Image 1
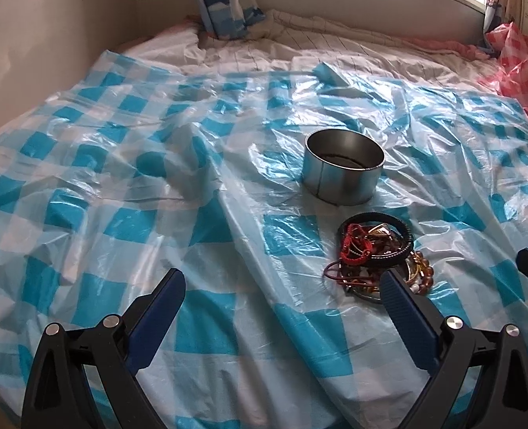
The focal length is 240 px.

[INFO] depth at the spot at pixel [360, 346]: 5.8 inches
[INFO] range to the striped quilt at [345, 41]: 28.4 inches
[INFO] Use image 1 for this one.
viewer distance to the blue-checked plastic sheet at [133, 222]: 10.3 inches
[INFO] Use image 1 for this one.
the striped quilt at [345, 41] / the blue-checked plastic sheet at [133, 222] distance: 36.9 inches
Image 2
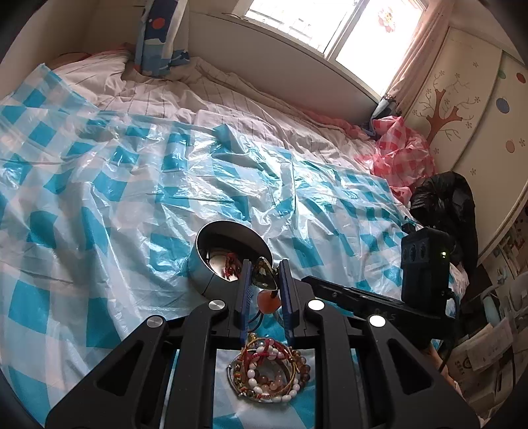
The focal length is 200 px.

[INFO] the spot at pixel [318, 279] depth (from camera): 7.9 inches
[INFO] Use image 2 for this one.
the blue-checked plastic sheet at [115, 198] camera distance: 9.6 inches
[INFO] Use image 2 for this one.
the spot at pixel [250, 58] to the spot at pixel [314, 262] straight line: 40.6 inches
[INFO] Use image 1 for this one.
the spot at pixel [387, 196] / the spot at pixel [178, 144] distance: 12.0 inches
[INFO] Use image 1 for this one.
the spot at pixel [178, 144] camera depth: 13.5 inches
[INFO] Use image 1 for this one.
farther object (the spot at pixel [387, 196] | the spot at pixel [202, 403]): the spot at pixel [387, 196]
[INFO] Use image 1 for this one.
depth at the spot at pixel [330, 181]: 10.0 inches
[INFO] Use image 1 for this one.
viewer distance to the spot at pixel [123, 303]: 7.1 inches
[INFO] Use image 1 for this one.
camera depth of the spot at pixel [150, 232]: 10.1 inches
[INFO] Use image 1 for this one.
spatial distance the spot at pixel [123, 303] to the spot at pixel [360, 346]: 7.8 inches
